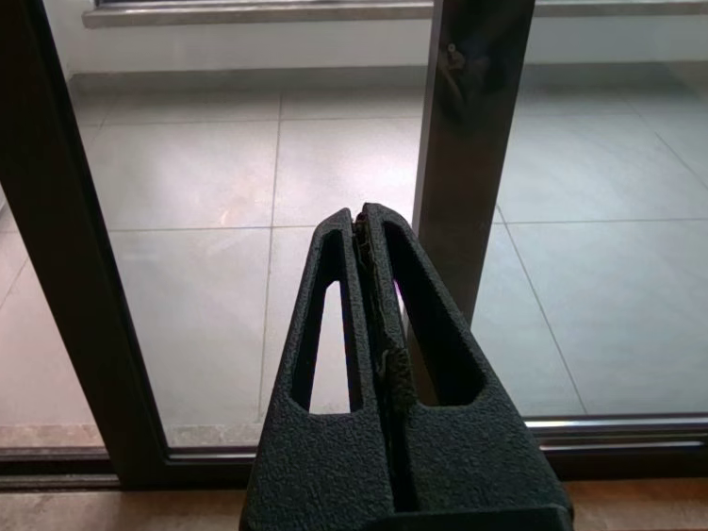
hey which is further back, pixel (34, 158) or pixel (15, 497)
Use a full sentence.
Between pixel (15, 497) and pixel (34, 158), the one that lies farther from the camera is pixel (15, 497).

Please report the distance between the lens and pixel (484, 148). [cm] Use a full sentence.
Seen from the camera, pixel (484, 148) lies at a depth of 62.6 cm.

What is the distance between pixel (622, 455) and pixel (49, 467), measured point to point, in cm? Use a full sentence.
The estimated distance from pixel (49, 467) to pixel (622, 455) is 92.8 cm.

Need depth of pixel (622, 455) from the camera. [cm] Use a full sentence.
Pixel (622, 455) appears at a camera distance of 100.9 cm.

How far off is pixel (49, 467) from whoever took this picture, in cm? Use a full sentence.
Pixel (49, 467) lies at roughly 96.0 cm from the camera.

how about pixel (76, 454), is it farther than 200 cm from the camera
No

